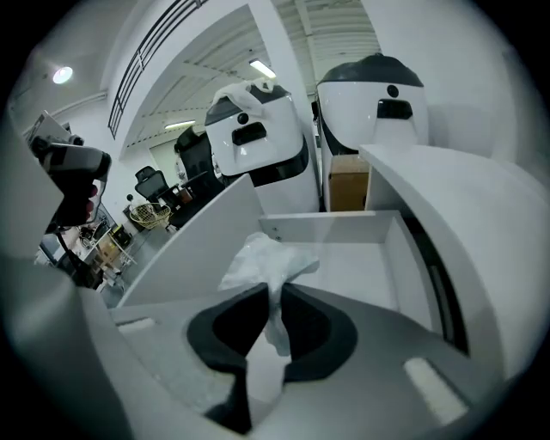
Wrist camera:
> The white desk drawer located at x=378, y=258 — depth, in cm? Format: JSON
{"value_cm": 23.0}
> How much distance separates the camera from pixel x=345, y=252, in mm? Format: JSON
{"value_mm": 267}
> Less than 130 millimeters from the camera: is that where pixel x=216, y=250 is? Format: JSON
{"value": false}
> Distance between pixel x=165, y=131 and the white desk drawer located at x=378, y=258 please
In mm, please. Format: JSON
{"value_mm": 6006}
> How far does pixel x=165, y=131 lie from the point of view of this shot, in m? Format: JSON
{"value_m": 3.260}
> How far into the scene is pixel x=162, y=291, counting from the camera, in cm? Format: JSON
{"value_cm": 11.7}
